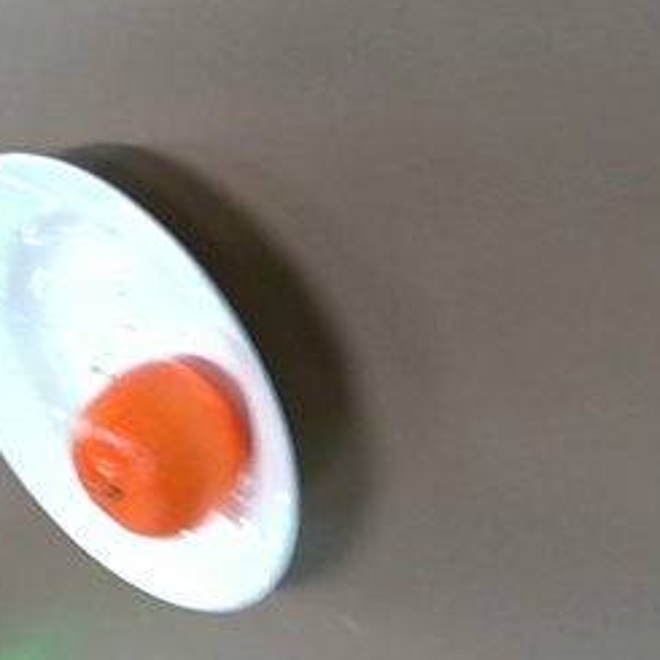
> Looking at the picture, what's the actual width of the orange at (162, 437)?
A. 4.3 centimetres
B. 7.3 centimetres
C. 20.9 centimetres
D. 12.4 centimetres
B
